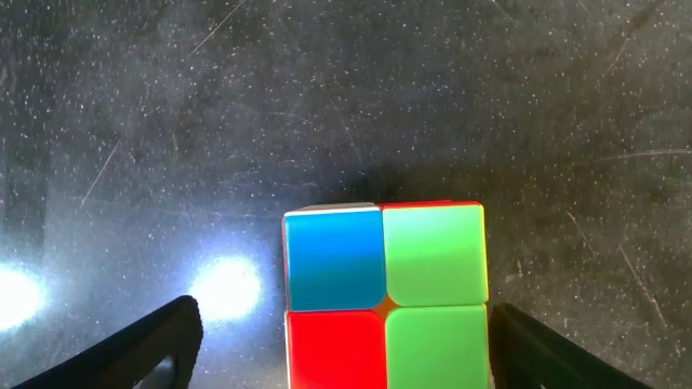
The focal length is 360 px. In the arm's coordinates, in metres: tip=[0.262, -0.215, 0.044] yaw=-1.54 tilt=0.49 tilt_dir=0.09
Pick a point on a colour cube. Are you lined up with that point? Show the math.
Colour cube: pixel (385, 264)
Where the gripper would land: (345, 306)
Error right in the picture: about 0.010 m
Error up in the picture: about 0.015 m
Picture right, in the arm's axes = (cos(yaw), sin(yaw)) = (cos(-1.54), sin(-1.54)) = (0.031, -1.000)
Picture up, in the arm's axes = (-sin(yaw), cos(yaw)) = (1.000, 0.031)
Move = error right * picture right + error up * picture up = 0.010 * (0.031, -1.000) + 0.015 * (1.000, 0.031) = (0.015, -0.010) m
New position = tip + move = (0.262, -0.215) + (0.015, -0.010) = (0.277, -0.225) m
Length of the move = sqrt(0.015^2 + (-0.010)^2) = 0.018 m
Lined up (within 0.02 m)? 0.018 < 0.02, so yes
